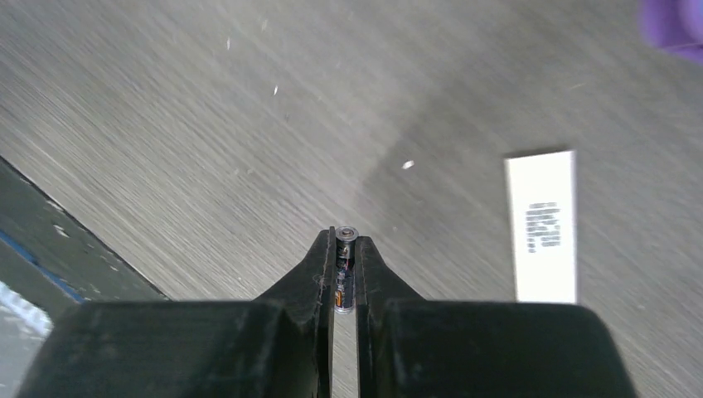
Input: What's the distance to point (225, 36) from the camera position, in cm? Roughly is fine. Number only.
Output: 19
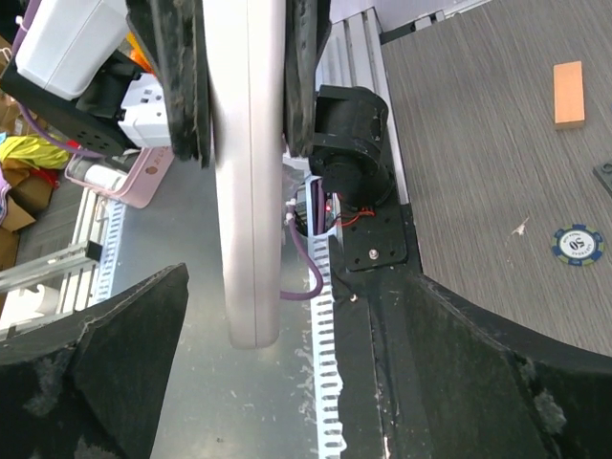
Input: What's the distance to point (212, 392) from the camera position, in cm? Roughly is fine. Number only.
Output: 48
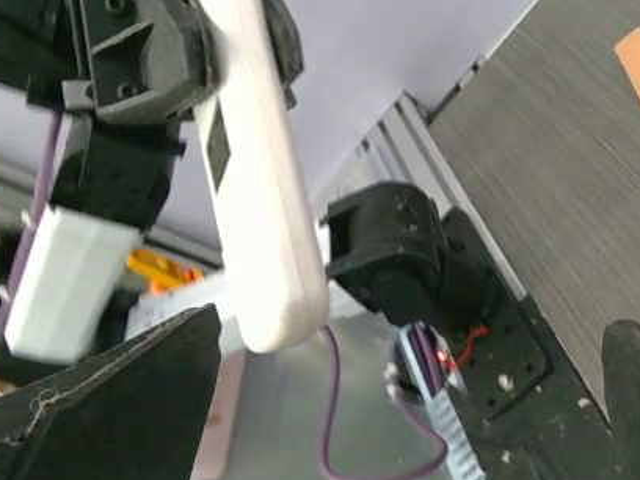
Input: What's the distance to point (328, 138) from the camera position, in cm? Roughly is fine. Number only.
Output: 80
